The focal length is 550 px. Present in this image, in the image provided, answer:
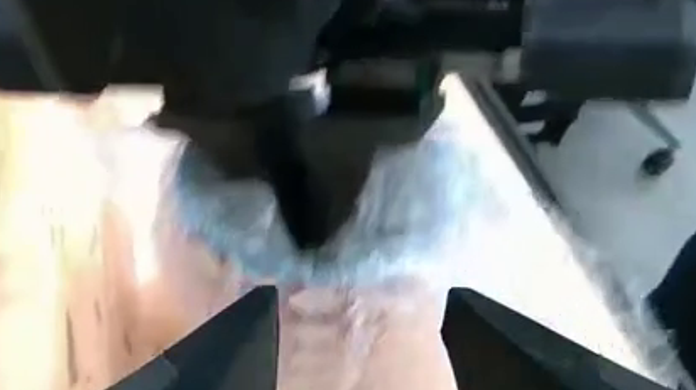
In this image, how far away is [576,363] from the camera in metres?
0.073

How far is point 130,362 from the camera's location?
0.212 metres

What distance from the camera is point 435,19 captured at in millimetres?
126

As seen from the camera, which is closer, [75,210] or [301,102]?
[301,102]

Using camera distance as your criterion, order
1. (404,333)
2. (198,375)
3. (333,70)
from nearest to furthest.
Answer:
1. (198,375)
2. (333,70)
3. (404,333)

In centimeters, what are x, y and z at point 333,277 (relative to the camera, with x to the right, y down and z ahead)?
(-0.4, 2.4, 15.9)

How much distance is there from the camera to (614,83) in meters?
0.115

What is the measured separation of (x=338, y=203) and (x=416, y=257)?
0.029 m

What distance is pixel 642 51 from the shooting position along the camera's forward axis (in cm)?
11.0

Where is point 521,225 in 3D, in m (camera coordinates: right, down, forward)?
(0.092, 0.017, 0.296)

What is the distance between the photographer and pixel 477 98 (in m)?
0.358

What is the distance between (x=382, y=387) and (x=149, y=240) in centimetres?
12.5

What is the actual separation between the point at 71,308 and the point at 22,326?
2.0 cm

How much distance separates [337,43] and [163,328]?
150 mm

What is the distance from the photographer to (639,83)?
0.373 feet

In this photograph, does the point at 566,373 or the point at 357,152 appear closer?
the point at 566,373

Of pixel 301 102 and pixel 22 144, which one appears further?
pixel 22 144

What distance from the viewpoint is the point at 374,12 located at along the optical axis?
128 mm

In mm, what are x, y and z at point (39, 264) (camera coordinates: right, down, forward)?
(-137, 31, 233)

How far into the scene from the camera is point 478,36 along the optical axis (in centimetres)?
12.3

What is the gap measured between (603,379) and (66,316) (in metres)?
0.214

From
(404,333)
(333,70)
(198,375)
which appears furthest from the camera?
(404,333)

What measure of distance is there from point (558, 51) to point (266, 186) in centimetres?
8.4
